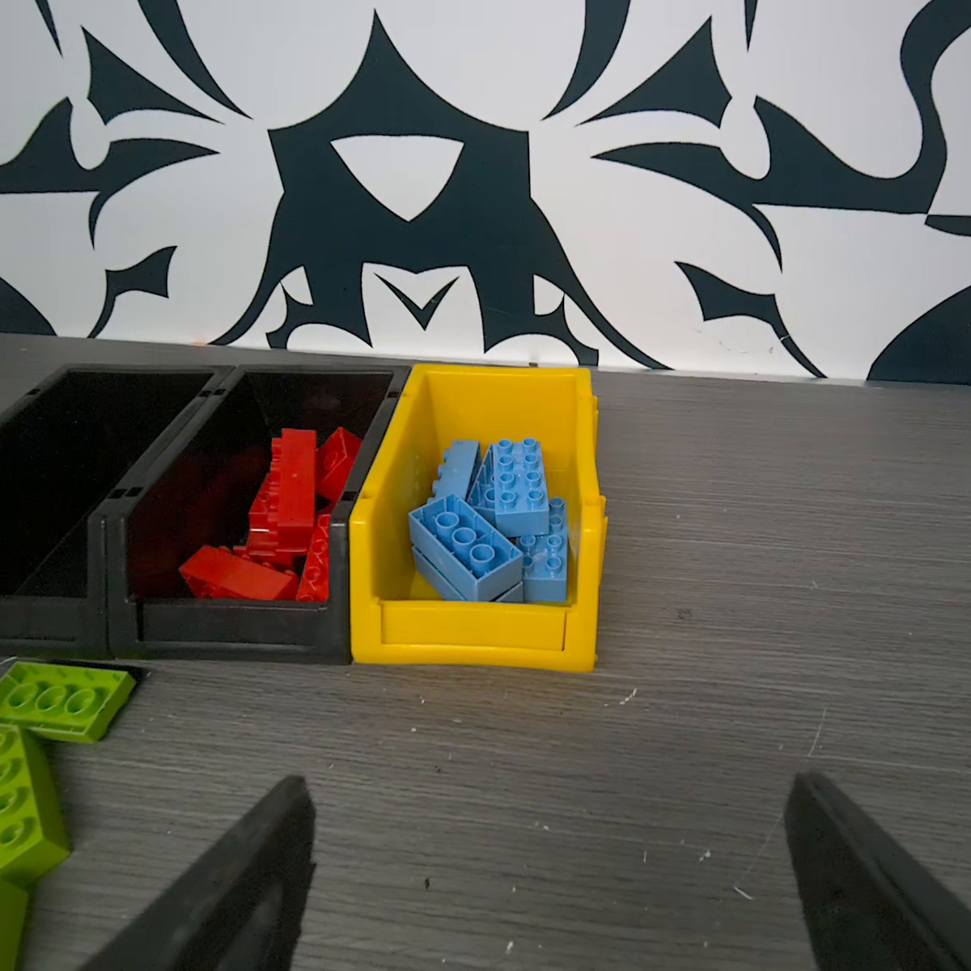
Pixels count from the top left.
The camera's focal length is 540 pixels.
If the next step is backing off from the red lego at (327, 460), which way, right or left in the camera image, should the gripper head?
(1) right
(2) left

1

Which side of the red lego at (327, 460) do I nudge, right or left, so it ends up farther from the middle of the image?
(1) left
(2) right

2

